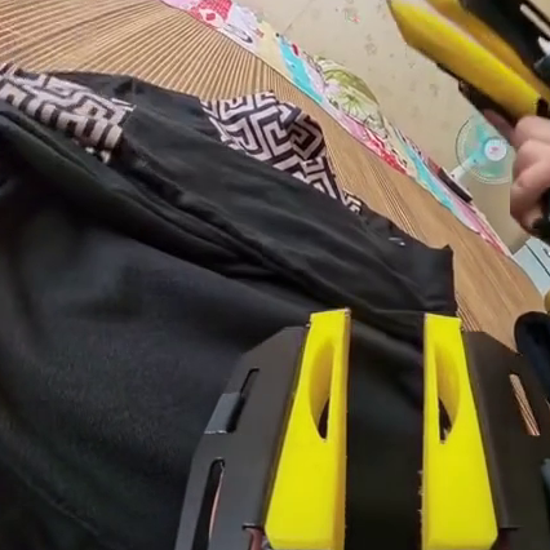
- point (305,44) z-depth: 1.50m
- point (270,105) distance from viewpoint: 0.42m
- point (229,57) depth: 0.69m
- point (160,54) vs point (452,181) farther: Point (452,181)
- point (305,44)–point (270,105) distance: 1.37m
